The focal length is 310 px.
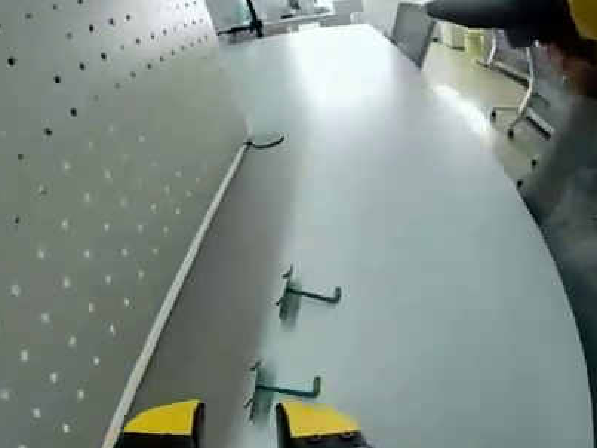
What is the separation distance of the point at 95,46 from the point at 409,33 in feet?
3.163

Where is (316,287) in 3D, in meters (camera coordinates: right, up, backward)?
(0.015, -0.049, -0.246)

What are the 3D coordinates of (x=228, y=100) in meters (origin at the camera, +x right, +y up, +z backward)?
(-0.091, 0.176, -0.410)

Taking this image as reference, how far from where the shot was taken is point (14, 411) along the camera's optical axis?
0.287 feet

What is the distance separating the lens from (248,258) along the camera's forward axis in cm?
28.0

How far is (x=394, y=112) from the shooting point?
1.581 ft

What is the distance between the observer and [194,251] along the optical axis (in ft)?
0.967

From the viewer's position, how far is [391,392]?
17.2cm

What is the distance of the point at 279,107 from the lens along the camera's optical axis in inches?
22.61

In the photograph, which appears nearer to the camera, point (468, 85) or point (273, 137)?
point (273, 137)

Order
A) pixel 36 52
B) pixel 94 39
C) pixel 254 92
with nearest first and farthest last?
1. pixel 36 52
2. pixel 94 39
3. pixel 254 92

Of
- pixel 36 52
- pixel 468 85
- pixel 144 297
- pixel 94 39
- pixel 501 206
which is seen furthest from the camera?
pixel 468 85

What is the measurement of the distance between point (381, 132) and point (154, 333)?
38.3cm

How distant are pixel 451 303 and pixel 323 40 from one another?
1286 mm

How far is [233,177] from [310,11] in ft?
12.347

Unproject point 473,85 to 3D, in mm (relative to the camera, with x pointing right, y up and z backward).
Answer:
(2048, 1580, -2915)

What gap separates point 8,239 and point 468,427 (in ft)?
0.920

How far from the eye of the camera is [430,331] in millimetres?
199

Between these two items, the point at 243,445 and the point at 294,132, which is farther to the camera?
the point at 294,132

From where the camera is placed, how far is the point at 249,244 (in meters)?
0.295

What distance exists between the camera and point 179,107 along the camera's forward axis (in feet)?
0.917

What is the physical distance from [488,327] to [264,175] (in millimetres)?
299

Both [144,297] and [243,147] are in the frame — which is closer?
[144,297]
